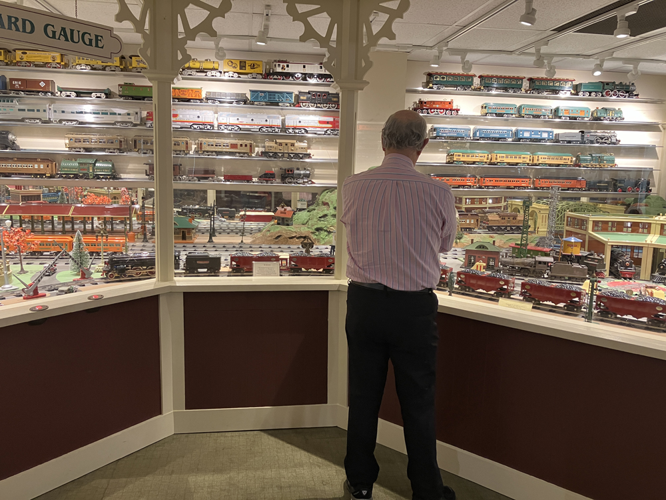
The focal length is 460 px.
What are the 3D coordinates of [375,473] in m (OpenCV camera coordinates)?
(0.19, 1.02, 2.13)

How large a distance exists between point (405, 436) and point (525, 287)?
105 cm

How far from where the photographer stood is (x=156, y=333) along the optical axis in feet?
8.77

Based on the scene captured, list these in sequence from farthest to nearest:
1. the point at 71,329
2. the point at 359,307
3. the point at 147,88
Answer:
the point at 147,88, the point at 71,329, the point at 359,307

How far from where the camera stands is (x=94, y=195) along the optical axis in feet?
8.91

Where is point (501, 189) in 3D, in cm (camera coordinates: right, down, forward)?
(106, -38, 294)

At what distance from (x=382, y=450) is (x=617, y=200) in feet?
6.76

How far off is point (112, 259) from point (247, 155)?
2140 millimetres

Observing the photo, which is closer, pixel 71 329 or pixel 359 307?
pixel 359 307

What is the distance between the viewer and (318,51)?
5.61 meters

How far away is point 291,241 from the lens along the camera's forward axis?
3.05 metres

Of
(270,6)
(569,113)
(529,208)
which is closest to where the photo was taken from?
(529,208)

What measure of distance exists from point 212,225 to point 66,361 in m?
1.09

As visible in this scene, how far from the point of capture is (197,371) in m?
2.78

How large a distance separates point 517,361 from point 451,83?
4.43 metres

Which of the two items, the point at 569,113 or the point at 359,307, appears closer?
the point at 359,307

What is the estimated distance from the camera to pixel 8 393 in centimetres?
211

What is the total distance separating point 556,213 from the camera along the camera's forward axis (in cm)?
275

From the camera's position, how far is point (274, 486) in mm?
2336

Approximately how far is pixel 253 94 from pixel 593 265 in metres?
3.98

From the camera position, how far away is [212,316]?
276 centimetres

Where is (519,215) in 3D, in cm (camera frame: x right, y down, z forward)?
(113, -21, 280)

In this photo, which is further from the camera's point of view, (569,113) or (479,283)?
(569,113)
